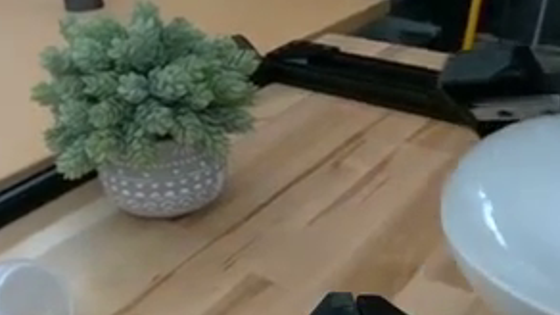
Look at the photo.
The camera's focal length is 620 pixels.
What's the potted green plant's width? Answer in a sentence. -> The potted green plant is roughly 12.6 centimetres across.
